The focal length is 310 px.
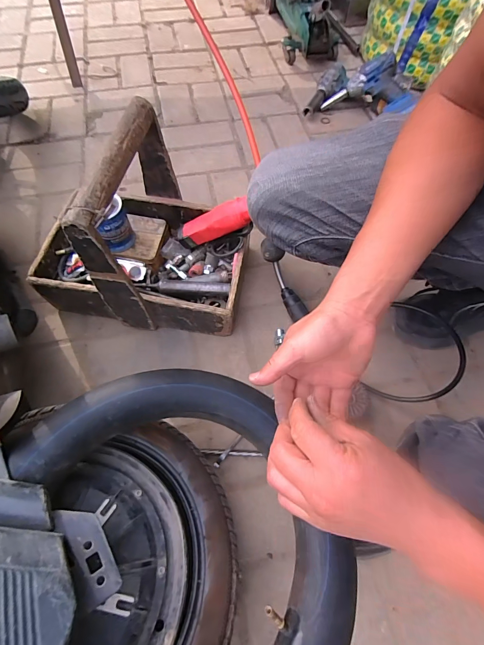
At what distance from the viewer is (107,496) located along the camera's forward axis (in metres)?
0.348

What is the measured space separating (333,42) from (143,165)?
85.8cm

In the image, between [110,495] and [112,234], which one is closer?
[110,495]

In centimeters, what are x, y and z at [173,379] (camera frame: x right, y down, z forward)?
(-8.2, 6.9, 37.4)

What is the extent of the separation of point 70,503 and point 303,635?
0.262 metres

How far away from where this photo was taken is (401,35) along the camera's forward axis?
0.867 metres

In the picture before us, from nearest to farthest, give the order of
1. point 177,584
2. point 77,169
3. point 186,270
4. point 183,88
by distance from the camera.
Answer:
point 177,584
point 186,270
point 77,169
point 183,88

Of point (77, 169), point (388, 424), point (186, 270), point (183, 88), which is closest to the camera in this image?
point (388, 424)

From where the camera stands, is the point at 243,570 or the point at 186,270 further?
the point at 186,270

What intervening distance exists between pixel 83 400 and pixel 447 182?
42.0 cm

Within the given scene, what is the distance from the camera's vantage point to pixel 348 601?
29.6 centimetres

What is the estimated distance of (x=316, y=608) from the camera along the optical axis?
293 millimetres

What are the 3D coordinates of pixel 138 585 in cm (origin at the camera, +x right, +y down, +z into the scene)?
(-10.4, 26.5, 31.6)

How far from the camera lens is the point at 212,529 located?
371mm

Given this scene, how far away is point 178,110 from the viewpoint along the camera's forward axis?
885 millimetres

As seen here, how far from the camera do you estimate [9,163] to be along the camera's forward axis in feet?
2.573

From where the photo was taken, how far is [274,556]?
17.80 inches

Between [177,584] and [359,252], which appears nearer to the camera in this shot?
[359,252]

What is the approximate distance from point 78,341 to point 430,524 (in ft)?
1.898

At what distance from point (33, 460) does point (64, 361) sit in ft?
0.977

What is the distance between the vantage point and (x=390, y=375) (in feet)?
1.882

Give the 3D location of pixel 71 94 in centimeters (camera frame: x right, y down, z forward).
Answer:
(-49.2, -66.0, 90.6)

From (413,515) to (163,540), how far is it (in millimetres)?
277
